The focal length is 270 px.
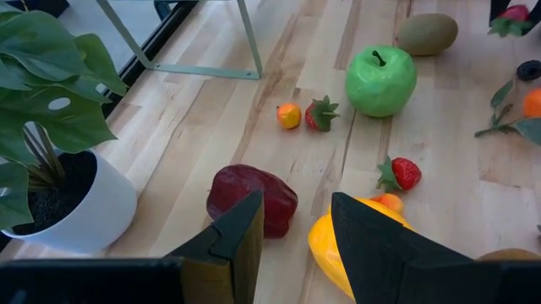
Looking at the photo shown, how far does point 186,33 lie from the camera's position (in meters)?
0.510

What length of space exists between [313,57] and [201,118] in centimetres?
18.9

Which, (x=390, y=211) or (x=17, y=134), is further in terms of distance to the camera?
(x=390, y=211)

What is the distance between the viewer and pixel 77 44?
0.202m

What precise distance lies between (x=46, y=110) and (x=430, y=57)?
422 mm

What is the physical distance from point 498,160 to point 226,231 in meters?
0.316

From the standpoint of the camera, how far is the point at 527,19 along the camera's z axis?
1.024ft

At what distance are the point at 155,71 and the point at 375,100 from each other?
361mm

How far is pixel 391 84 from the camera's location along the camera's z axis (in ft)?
0.914

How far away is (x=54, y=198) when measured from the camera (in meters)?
0.249

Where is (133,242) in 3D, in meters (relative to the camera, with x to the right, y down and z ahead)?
(-0.151, 0.096, 0.296)

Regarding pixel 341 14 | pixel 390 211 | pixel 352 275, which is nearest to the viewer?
pixel 352 275

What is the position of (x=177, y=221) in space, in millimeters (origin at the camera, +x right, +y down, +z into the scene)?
(-105, 74, 301)

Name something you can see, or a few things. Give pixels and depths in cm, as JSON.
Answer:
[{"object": "dark red fruit", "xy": [240, 183], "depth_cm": 24.3}]

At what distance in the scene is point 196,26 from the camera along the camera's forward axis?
518 millimetres

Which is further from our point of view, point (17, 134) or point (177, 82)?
point (177, 82)

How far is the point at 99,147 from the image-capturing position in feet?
1.260

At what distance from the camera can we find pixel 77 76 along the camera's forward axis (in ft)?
0.611
